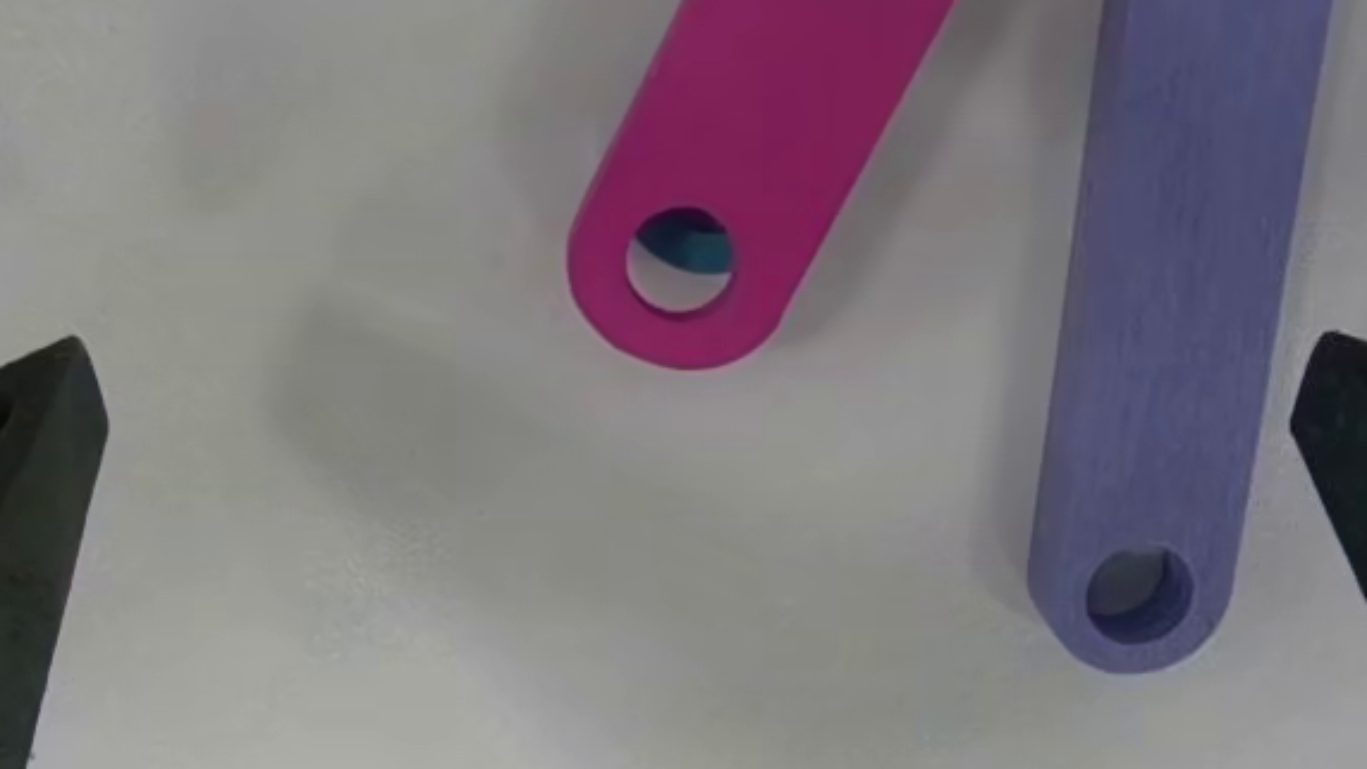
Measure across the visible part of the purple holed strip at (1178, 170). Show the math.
Actual size ≈ 2.0 cm
Edge pixels: (1082, 157), (1302, 187)
Apparent size = √((1302 - 1082)² + (187 - 157)²) = 222 px
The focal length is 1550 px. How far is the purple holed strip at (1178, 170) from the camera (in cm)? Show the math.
Distance = focal length · actual size / apparent size = 1550 · 2.0 / 222 = 14.0 cm
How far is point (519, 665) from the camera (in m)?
0.154
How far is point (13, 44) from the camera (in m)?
0.135
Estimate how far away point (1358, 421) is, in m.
0.113
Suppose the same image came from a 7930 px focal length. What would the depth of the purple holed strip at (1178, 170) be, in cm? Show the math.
Distance = focal length · actual size / apparent size = 7930 · 2.0 / 222 = 71.4 cm
